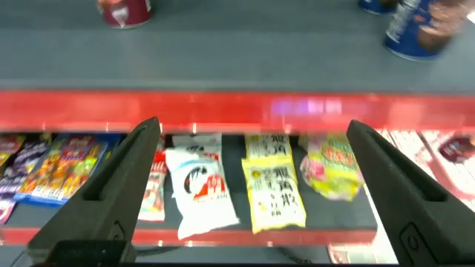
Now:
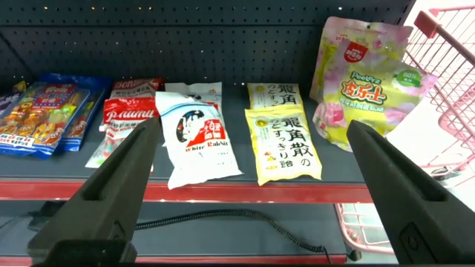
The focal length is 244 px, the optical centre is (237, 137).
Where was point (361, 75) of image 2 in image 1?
[337, 143]
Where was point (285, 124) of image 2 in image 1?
[275, 175]
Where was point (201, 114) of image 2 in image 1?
[205, 170]
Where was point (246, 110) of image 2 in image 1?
[243, 160]
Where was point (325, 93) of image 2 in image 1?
[309, 150]
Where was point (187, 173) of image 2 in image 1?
[193, 222]
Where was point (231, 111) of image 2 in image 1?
[230, 160]
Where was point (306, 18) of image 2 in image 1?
hidden
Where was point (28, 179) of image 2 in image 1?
hidden
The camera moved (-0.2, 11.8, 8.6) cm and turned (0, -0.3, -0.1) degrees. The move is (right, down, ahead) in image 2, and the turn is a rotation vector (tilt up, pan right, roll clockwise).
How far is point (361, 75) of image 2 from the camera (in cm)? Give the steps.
Same point in image 1: (337, 143)
Lens distortion: small
Corrected for the turn = (337, 143) rotated by (0, 0.3, 0.1) degrees = (338, 143)
Shift in y = 143 - 75 = 68 px
Pixels from centre = 143 - 137 = 6 px
Depth = (focal length * move down - pixels from centre * move ahead) / shift = (244 * 11.8 - 6 * 8.6) / 68 = (2879.2 - 51.6) / 68 = 2827.6 / 68 = 41.6 cm
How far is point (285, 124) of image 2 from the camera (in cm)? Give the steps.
Same point in image 1: (275, 175)
Lens distortion: small
Corrected for the turn = (275, 175) rotated by (0, 0.3, 0.1) degrees = (276, 175)
Shift in y = 175 - 124 = 51 px
Pixels from centre = 175 - 137 = 38 px
Depth = (focal length * move down - pixels from centre * move ahead) / shift = (244 * 11.8 - 38 * 8.6) / 51 = (2879.2 - 326.8) / 51 = 2552.4 / 51 = 50.0 cm
